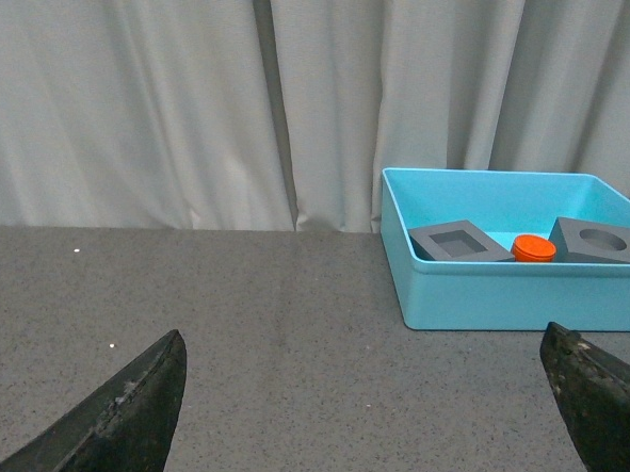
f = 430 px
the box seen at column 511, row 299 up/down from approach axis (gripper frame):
down: 7.6 in
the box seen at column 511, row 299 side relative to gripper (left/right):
right
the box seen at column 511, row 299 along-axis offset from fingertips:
11.5 in
